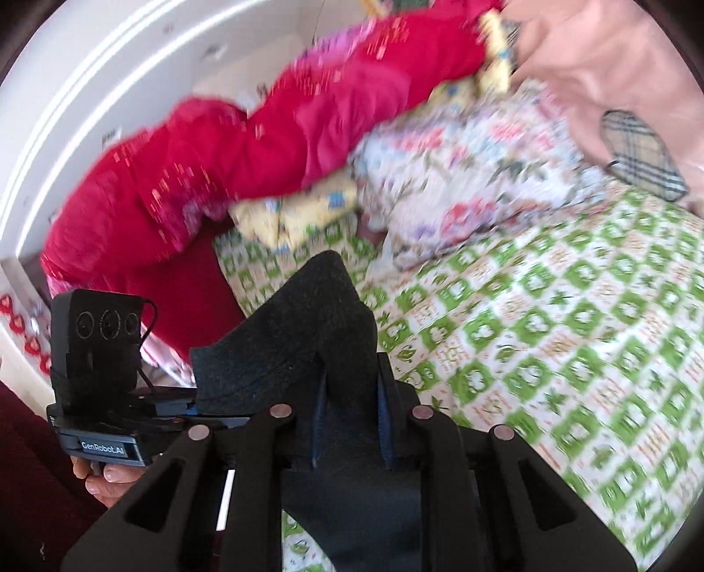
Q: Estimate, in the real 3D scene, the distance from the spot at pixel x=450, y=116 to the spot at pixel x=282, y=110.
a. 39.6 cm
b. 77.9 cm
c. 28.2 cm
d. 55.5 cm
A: c
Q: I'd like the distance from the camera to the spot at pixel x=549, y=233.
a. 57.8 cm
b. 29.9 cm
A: b
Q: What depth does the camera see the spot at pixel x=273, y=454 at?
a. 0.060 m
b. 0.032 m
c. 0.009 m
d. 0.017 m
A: a
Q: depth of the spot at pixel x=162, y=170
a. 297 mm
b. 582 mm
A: a
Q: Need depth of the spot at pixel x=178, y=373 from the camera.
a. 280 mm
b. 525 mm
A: b
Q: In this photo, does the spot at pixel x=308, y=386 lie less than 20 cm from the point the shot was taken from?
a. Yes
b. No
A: a
